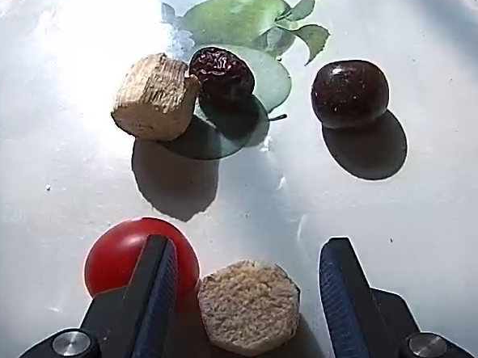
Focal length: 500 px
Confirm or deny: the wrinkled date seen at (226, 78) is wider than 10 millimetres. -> Yep
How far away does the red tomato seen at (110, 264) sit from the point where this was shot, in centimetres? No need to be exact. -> 13 centimetres
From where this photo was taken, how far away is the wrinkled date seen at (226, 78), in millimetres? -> 174 millimetres
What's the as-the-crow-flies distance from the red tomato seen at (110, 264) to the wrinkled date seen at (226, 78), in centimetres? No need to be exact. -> 8 centimetres
